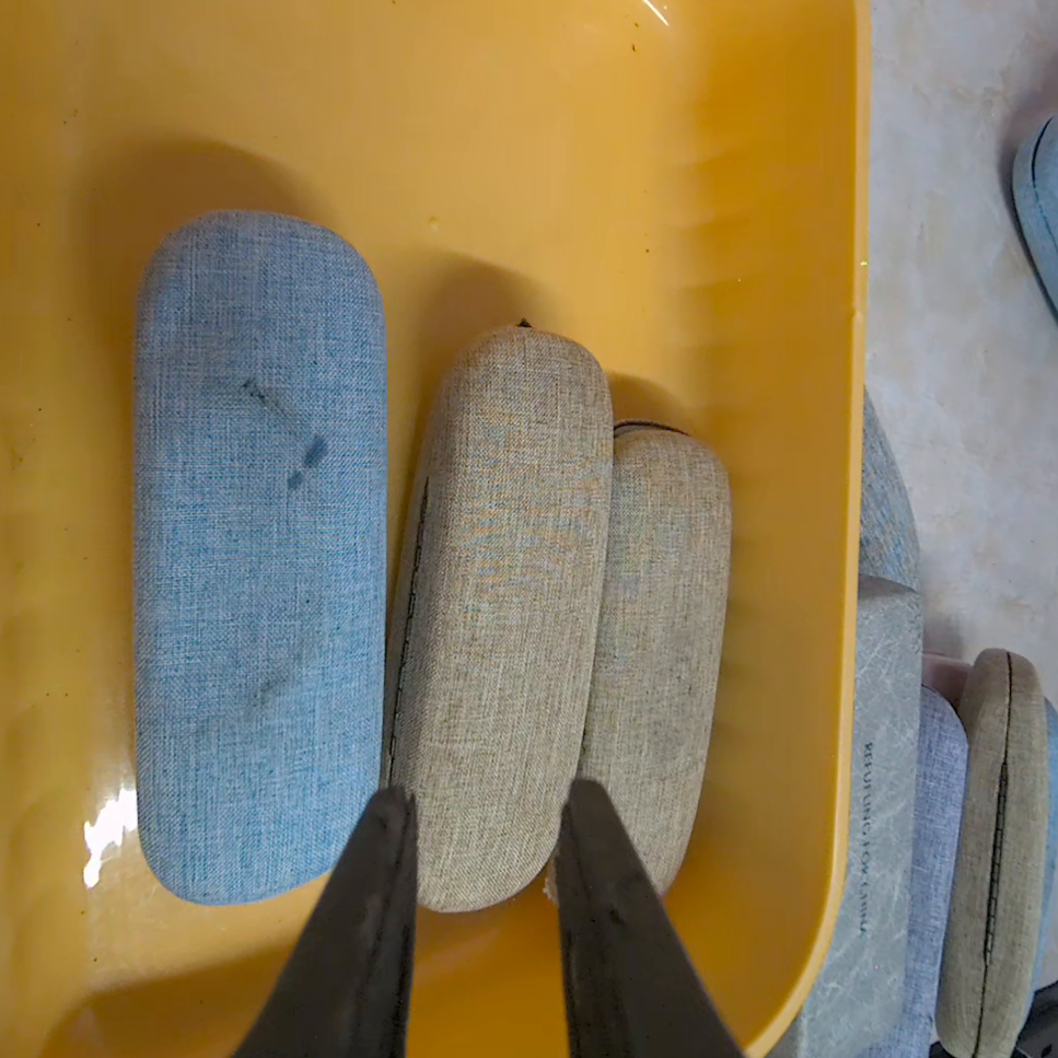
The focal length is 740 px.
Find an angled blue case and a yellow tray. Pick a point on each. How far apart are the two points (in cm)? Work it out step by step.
Angled blue case: pixel (263, 546), depth ≈ 16.8 cm
Yellow tray: pixel (481, 26), depth ≈ 23.4 cm
Gap across the image ≈ 15.3 cm
Depth gap = 23.4 − 16.8 = 6.6 cm
Total distance = √(gap across the image² + depth gap²) = √(15.3² + 6.6²) = 16.7 cm
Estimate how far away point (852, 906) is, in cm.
26.0
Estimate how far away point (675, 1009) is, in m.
0.061
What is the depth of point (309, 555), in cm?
17.2
